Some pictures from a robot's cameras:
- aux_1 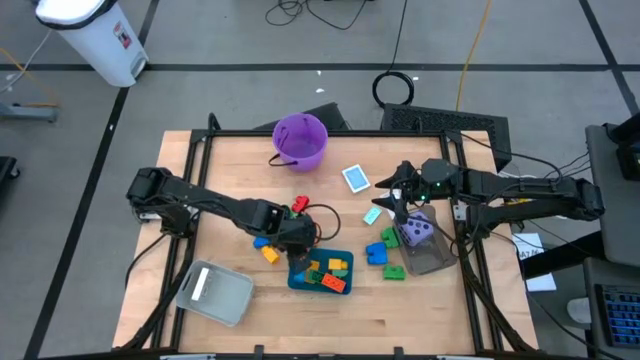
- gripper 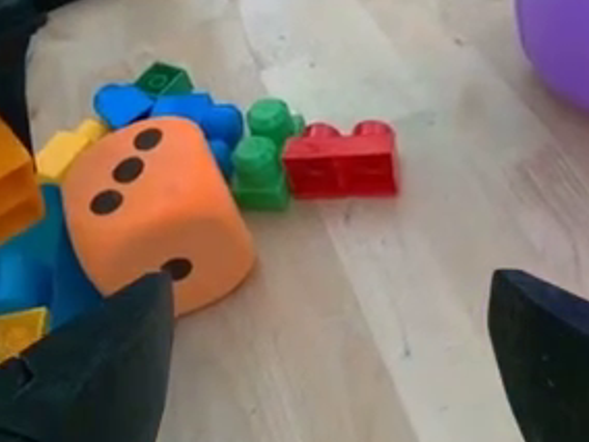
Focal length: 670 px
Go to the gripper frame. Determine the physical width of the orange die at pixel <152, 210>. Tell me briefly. roughly 8.2 centimetres
